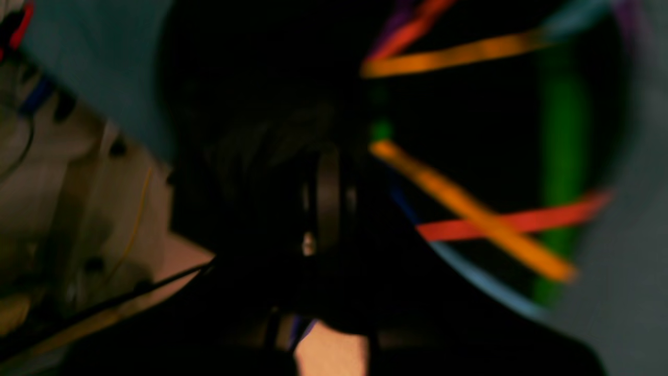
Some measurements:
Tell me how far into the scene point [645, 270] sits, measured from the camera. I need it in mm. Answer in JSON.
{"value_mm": 128}
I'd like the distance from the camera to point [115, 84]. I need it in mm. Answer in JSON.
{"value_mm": 249}
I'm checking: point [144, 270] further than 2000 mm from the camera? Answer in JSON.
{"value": false}
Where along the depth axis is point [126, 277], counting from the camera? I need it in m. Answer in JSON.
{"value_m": 1.222}
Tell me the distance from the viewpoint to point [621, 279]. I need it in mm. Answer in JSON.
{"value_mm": 131}
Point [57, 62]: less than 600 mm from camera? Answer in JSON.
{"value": true}
